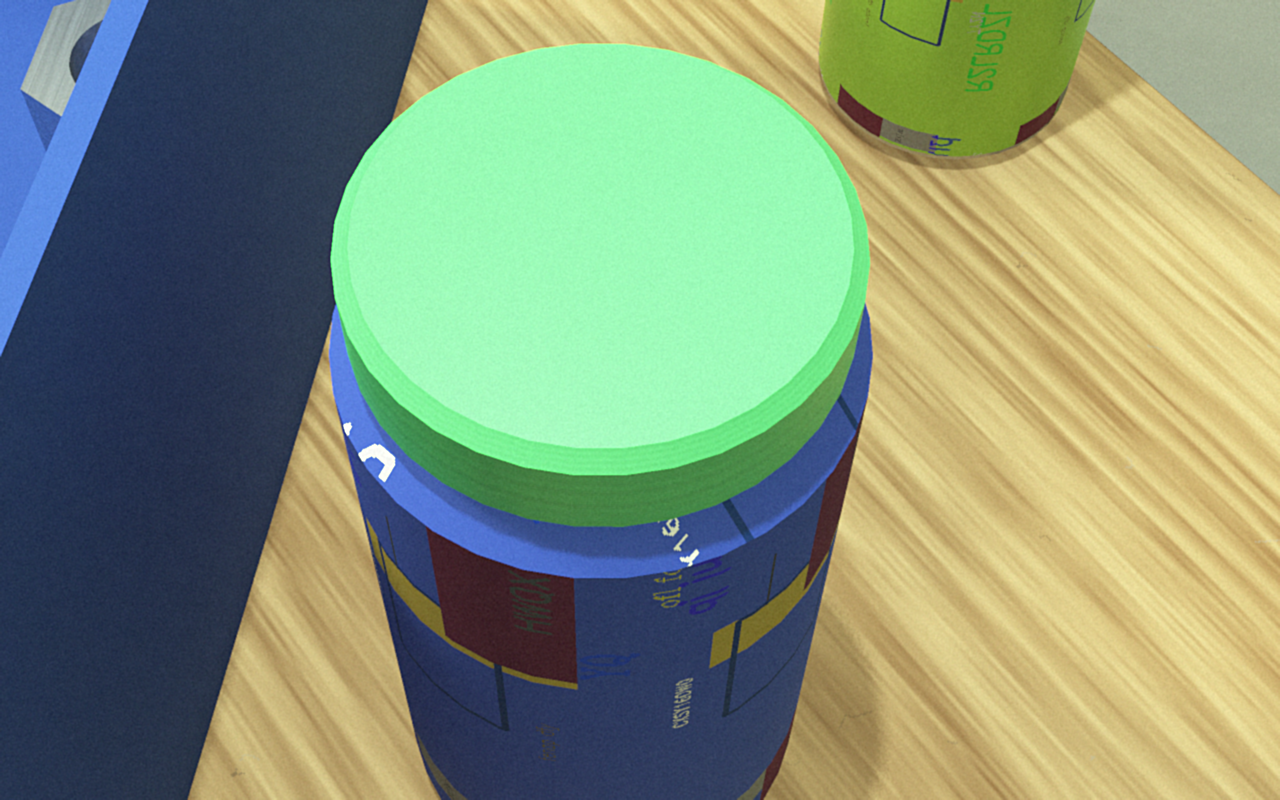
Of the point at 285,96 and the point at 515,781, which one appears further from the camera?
the point at 285,96

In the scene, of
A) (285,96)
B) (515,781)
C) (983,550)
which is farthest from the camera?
(983,550)

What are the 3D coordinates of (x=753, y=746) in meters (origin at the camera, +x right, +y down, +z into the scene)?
(0.016, 0.050, 0.261)

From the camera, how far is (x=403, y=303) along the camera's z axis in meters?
0.190

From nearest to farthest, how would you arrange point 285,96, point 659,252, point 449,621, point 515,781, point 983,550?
1. point 659,252
2. point 449,621
3. point 515,781
4. point 285,96
5. point 983,550

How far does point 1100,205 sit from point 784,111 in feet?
0.597

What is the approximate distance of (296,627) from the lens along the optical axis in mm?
317

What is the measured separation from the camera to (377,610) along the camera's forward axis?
31.9cm

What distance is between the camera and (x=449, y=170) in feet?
0.656

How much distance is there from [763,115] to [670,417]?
42mm

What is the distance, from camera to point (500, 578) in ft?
0.657

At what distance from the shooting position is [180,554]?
0.911 ft

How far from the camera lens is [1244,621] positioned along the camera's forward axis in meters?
0.320

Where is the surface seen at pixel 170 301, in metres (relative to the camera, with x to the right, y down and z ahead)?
(-0.067, -0.014, 0.257)

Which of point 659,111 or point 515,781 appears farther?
point 515,781

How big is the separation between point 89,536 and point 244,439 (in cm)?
6.6

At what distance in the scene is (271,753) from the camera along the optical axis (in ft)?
0.998

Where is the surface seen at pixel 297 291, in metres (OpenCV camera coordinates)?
(-0.061, -0.019, 0.323)

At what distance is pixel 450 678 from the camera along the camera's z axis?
0.772 ft

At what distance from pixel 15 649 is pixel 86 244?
50 mm

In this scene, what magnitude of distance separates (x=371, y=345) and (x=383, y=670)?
136 mm

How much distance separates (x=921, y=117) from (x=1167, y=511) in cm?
9.2
